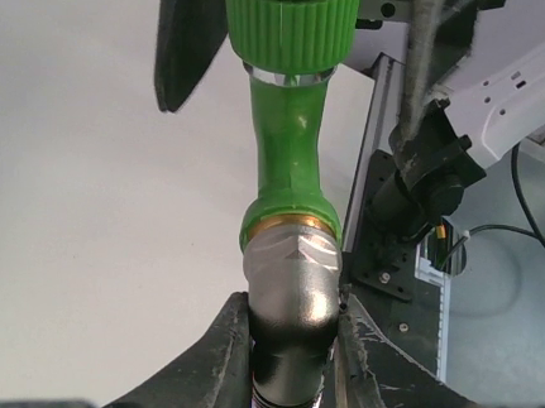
**Does the spot at pixel (410, 321) or the spot at pixel (492, 197) sit farther from the camera? Reply in plain English.**
Given the spot at pixel (410, 321) and the spot at pixel (492, 197), the farther one from the lens is the spot at pixel (492, 197).

**Depth reading at the spot at pixel (42, 310)? Reply in plain English.**
The depth of the spot at pixel (42, 310) is 421 mm.

**Of the spot at pixel (237, 390) and the spot at pixel (101, 350), which sits deeper in the scene? Reply in plain English.**
Ranking the spot at pixel (237, 390) and the spot at pixel (101, 350) by depth, the farther comes out as the spot at pixel (101, 350).

